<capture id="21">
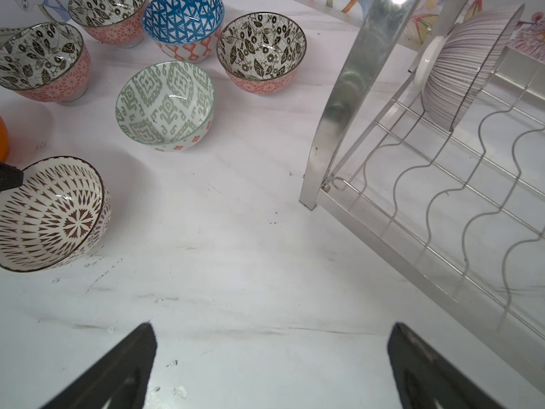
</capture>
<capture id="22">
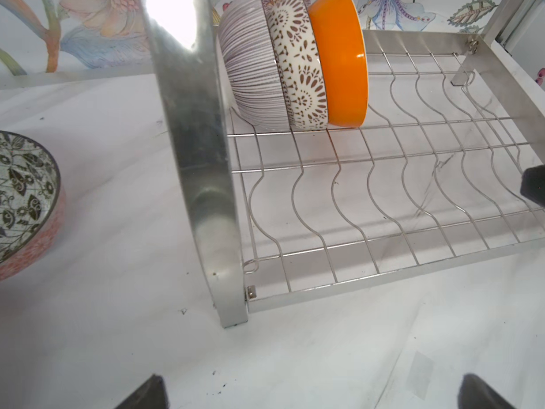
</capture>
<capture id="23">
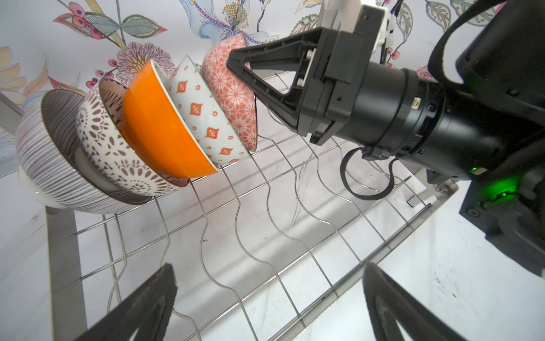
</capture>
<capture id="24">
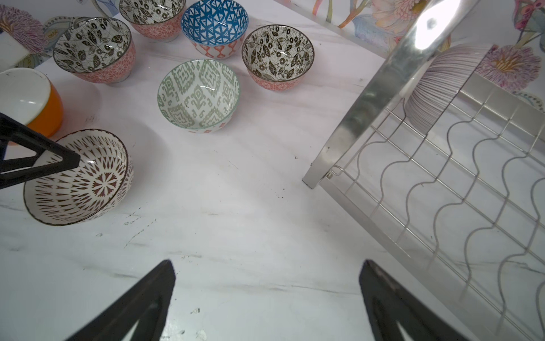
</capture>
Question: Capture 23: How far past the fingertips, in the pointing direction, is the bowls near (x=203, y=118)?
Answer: 0.103 metres.

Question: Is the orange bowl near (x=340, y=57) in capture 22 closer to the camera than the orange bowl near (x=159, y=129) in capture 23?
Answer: No.

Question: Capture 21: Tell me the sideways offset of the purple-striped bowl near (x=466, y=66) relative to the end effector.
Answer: 0.179 metres right.

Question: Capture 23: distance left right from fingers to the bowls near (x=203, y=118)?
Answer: 0.055 metres left.

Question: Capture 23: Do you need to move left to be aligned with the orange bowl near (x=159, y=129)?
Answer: Yes.

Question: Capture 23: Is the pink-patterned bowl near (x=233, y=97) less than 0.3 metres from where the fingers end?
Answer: Yes.

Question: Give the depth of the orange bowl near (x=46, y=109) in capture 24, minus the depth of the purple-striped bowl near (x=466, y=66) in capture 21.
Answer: 0.055 metres.

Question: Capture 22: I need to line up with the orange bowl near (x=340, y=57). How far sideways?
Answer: 0.025 metres right.

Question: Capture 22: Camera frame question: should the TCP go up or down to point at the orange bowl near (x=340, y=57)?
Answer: Up.

